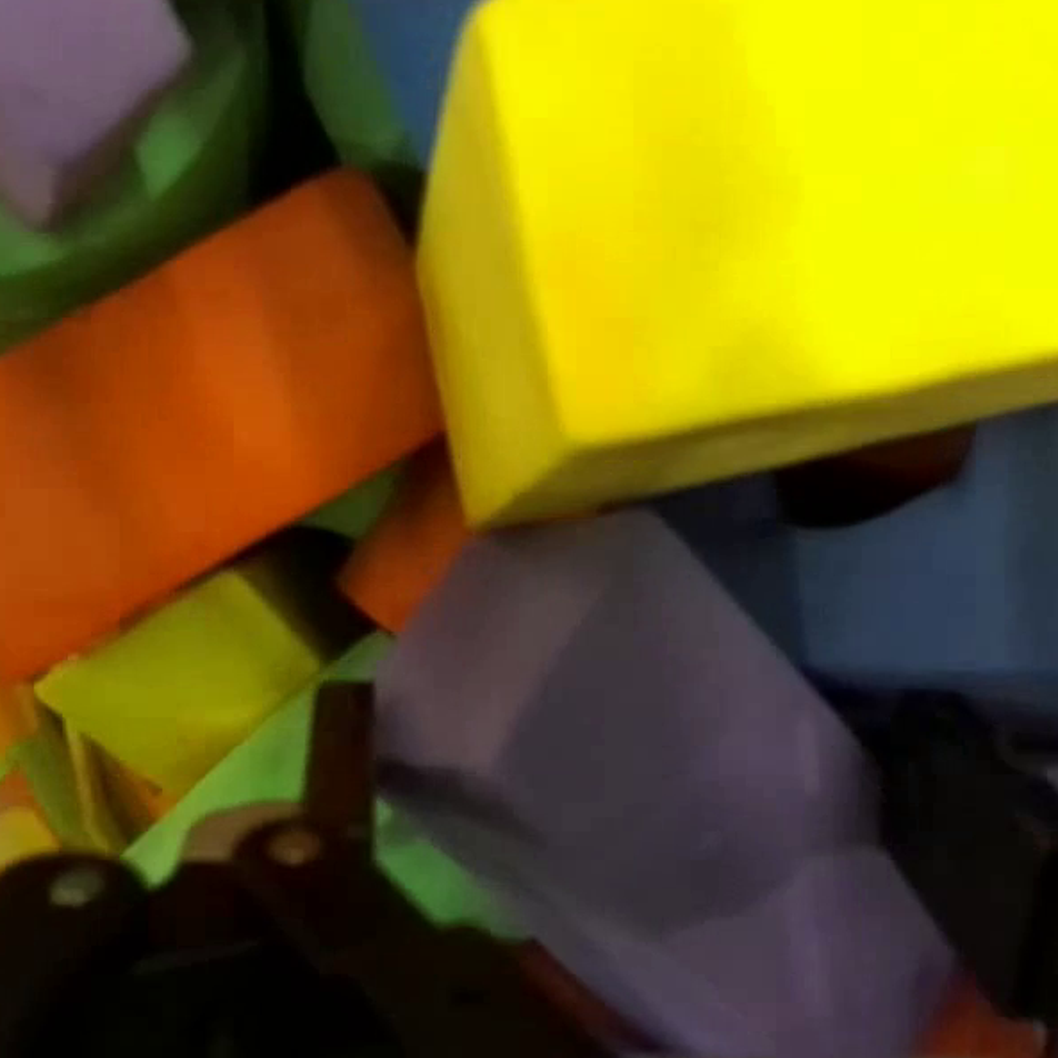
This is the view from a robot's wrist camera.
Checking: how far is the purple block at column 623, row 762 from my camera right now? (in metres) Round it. Around 0.15 m.
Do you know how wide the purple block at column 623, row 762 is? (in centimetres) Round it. Around 5 cm.
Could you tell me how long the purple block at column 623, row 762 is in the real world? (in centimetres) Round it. Around 8 cm.
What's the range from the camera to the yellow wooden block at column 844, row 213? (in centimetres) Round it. Around 10 cm.
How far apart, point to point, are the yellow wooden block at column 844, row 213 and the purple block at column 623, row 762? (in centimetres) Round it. Around 7 cm.
